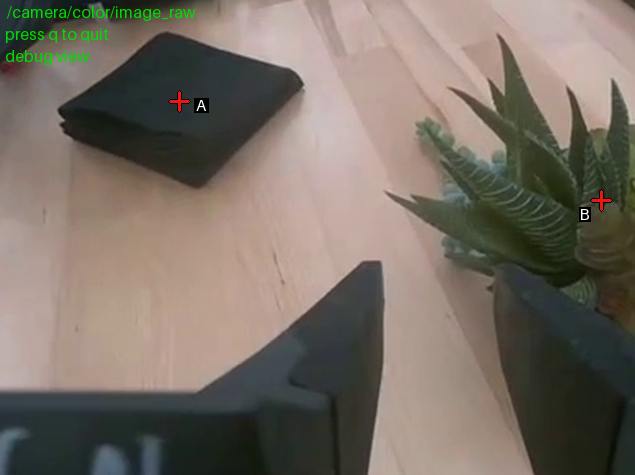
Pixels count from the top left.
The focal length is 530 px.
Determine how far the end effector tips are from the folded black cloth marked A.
Approximately 27.2 centimetres
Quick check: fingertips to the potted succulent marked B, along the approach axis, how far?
Approximately 5.1 centimetres
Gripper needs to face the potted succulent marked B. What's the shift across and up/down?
Right by 5.3 centimetres, then up by 0.5 centimetres
